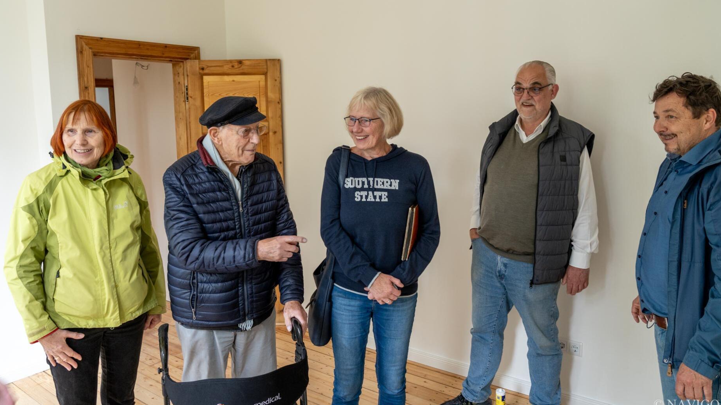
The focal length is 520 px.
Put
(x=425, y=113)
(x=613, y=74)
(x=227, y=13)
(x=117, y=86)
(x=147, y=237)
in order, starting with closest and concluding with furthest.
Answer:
1. (x=147, y=237)
2. (x=613, y=74)
3. (x=425, y=113)
4. (x=227, y=13)
5. (x=117, y=86)

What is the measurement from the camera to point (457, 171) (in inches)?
129

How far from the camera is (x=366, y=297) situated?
86.9 inches

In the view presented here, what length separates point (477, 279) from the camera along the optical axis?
112 inches

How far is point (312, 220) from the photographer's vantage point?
160 inches

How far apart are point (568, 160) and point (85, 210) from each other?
2141 mm

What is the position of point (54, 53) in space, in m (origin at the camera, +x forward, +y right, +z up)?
(3.31, -1.96, 0.95)

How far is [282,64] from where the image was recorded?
162 inches

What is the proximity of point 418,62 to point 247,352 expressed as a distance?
2160 mm

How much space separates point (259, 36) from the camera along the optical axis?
4.23 metres

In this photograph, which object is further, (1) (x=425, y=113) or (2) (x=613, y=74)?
(1) (x=425, y=113)

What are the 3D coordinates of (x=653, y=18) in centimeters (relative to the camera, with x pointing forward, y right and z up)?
(257, 145, 91)

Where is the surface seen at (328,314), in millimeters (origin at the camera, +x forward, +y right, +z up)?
(2253, -137, -488)

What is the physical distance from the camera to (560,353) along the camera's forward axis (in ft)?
8.85

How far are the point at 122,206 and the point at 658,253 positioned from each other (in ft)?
6.66

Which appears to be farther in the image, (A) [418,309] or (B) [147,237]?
(A) [418,309]

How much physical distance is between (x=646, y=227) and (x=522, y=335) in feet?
4.53

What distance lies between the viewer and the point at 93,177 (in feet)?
6.59

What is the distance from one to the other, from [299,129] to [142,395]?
215cm

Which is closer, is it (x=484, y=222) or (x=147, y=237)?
(x=147, y=237)

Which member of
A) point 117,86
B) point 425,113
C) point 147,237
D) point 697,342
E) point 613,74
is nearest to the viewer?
point 697,342

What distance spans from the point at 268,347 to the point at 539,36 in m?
2.20

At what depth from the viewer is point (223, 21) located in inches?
176
